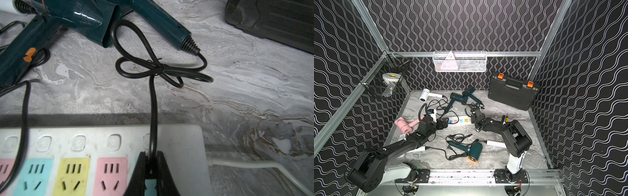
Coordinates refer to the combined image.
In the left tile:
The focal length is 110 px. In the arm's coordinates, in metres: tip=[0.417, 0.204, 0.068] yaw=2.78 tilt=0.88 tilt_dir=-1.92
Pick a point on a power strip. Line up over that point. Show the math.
Power strip: pixel (180, 140)
Spot straight below the gripper: (156, 155)
Gap right in the image ≈ 0.026 m
Gap up in the image ≈ 0.015 m
Image right, in the arm's axes = (cos(yaw), sin(yaw)) = (cos(2.78), sin(2.78)) = (-0.935, 0.354)
Image up, in the arm's axes = (-sin(yaw), cos(yaw)) = (-0.354, -0.935)
Move = gap right × image right + gap up × image up = 0.026 × (-0.935, 0.354) + 0.015 × (-0.354, -0.935) = (-0.030, -0.005) m
Target = tip + move = (0.417, 0.204) + (-0.030, -0.005) = (0.387, 0.199) m
Distance to move = √((-0.030)² + (-0.005)²) = 0.030 m
Lined up already (within 0.02 m)? 0.030 ≥ 0.02, so no
